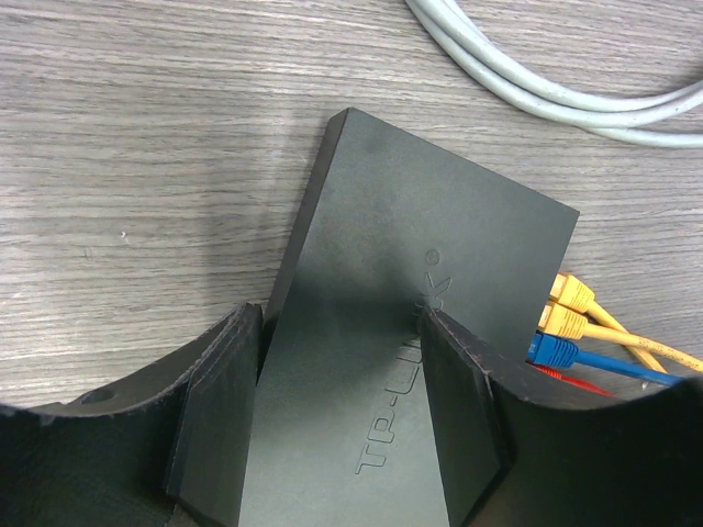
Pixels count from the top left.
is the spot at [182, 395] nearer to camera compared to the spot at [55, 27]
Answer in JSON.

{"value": true}

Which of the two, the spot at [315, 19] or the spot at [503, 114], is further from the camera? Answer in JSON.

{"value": "spot at [503, 114]"}

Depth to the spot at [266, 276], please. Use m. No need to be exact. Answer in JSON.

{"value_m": 0.16}

